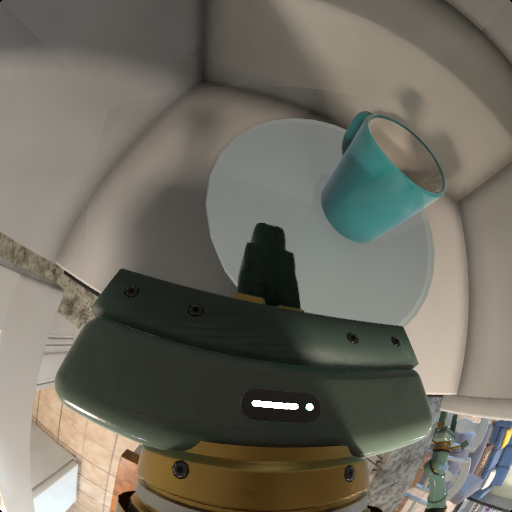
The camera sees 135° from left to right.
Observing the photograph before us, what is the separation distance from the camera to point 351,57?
17.1 centimetres

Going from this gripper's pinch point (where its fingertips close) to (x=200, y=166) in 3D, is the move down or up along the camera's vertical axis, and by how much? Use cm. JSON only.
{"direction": "up", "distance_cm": 7.9}

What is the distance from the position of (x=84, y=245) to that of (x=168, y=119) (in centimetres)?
18.7

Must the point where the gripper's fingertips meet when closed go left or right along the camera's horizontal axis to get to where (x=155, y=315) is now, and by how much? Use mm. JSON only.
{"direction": "left", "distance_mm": 35}

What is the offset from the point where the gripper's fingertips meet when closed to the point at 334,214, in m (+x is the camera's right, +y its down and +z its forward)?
(0.060, -0.023, 0.026)

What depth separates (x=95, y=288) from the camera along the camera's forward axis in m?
0.153

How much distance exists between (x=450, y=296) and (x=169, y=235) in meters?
0.346

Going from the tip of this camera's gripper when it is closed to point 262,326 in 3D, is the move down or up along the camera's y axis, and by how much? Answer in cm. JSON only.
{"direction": "down", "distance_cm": 3.4}

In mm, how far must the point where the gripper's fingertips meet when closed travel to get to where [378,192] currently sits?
84

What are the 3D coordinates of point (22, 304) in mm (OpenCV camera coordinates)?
(-226, 47, 118)

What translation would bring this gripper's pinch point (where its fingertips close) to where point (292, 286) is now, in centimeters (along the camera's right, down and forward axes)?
(0.9, 2.7, -5.4)

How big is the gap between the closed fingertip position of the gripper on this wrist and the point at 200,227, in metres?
0.067

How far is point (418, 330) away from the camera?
0.184 meters

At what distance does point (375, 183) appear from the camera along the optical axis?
0.123 m

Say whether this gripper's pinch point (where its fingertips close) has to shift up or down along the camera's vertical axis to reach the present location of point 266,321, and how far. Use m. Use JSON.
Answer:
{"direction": "down", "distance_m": 0.033}

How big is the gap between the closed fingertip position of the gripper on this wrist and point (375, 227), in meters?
0.089

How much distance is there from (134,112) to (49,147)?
0.368 ft

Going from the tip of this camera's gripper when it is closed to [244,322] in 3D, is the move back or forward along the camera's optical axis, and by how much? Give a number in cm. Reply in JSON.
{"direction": "back", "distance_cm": 9.2}

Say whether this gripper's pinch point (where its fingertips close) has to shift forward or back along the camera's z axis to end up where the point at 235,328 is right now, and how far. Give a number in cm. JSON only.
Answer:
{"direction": "back", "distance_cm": 9.5}

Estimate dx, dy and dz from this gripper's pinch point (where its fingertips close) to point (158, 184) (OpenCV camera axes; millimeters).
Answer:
(-105, -58, 42)
